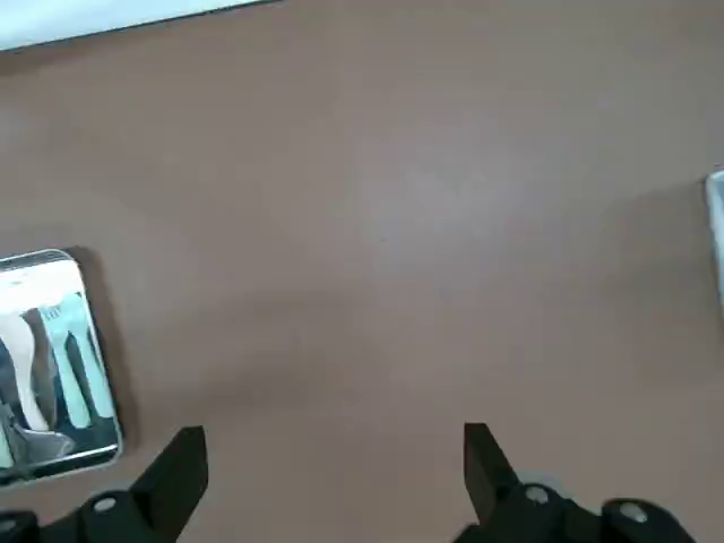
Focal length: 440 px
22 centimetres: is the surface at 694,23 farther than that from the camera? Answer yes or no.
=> Yes.
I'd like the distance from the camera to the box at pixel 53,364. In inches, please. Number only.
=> 20.8
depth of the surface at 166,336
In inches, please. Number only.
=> 21.1
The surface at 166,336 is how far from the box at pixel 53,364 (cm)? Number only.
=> 13.9
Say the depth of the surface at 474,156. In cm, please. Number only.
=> 53.2
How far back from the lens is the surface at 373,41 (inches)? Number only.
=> 20.5
